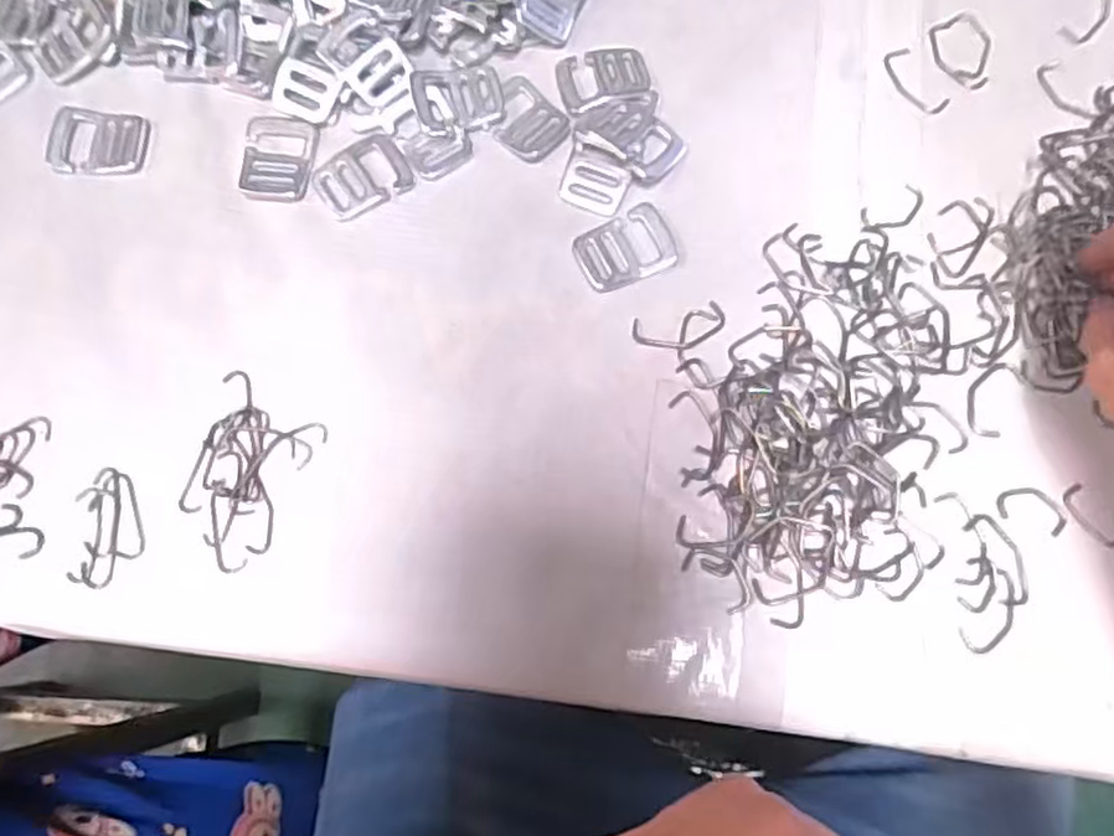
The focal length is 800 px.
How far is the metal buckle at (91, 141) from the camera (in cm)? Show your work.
Edges: (48, 137), (147, 150)
Real size ≈ 4.9 cm
Apparent size = √((147 - 48)² + (150 - 137)²) = 100 px
Depth = focal length × real size / apparent size = 800 × 4.9 / 100 = 39.2 cm
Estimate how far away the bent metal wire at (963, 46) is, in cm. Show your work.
Edges: (968, 11), (968, 89)
Real size ≈ 3.9 cm
Apparent size = 89 - 11 = 78 px
Depth = focal length × real size / apparent size = 800 × 3.9 / 78 = 40.0 cm
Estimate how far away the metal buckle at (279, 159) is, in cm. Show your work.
Edges: (285, 117), (272, 200)
Real size ≈ 4.0 cm
Apparent size = √((285 - 272)² + (200 - 117)²) = 84 px
Depth = focal length × real size / apparent size = 800 × 4.0 / 84 = 38.1 cm
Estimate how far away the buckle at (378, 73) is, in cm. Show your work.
Edges: (353, 92), (405, 53)
Real size ≈ 3.1 cm
Apparent size = √((405 - 353)² + (92 - 53)²) = 65 px
Depth = focal length × real size / apparent size = 800 × 3.1 / 65 = 38.2 cm
